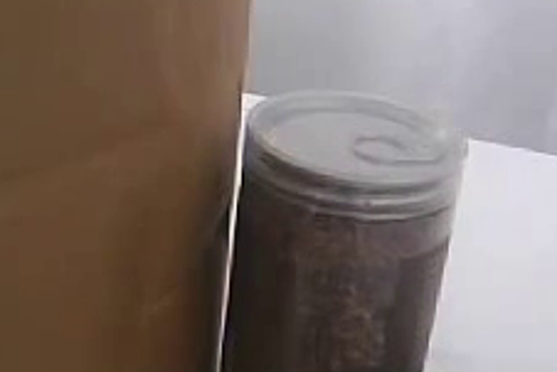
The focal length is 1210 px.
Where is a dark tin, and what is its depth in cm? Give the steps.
Position in the image: (336, 289)
Opposite edges: (231, 278), (437, 299)
Span in pixels = √((437 − 231)² + (299 − 278)²) = 207 px
True span ≈ 7.1 cm
Depth = focal length × true span ÷ span in pixels = 1210 × 7.1 ÷ 207 = 41.5 cm
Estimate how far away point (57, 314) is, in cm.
35.0
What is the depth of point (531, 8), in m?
0.762
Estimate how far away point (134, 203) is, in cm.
37.2
